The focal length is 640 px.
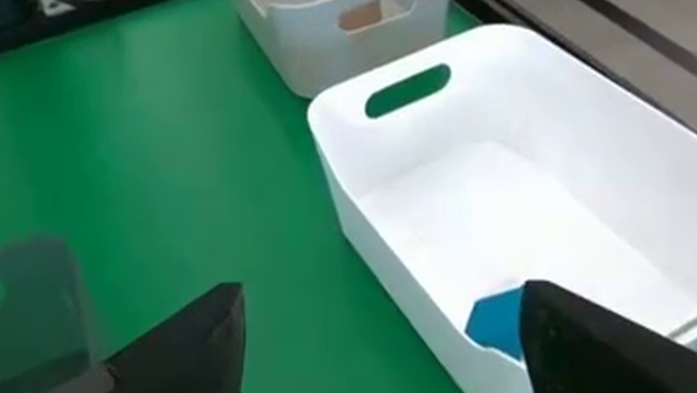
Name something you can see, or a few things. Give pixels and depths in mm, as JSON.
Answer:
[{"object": "white bin", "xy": [570, 215], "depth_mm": 356}]

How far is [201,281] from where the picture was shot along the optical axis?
1.151ft

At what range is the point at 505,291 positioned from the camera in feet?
1.069

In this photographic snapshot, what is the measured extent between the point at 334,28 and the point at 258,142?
0.298 ft

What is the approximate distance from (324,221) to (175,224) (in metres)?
0.091

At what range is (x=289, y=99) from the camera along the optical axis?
0.459 metres

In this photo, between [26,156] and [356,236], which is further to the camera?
[26,156]

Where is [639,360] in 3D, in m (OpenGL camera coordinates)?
(0.034, -0.019, -0.076)

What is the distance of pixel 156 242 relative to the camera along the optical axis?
37.5cm

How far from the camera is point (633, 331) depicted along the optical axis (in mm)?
85

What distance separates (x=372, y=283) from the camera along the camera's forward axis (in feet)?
1.118

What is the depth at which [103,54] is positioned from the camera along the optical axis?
526 millimetres

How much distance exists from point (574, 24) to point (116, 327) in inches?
74.83

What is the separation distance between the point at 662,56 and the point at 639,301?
1.721 m

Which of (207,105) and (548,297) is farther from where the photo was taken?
(207,105)

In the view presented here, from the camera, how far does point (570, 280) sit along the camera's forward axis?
0.328 m

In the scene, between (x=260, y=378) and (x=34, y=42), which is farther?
(x=34, y=42)

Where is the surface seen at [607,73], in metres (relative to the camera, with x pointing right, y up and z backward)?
(0.165, 0.078, -0.414)
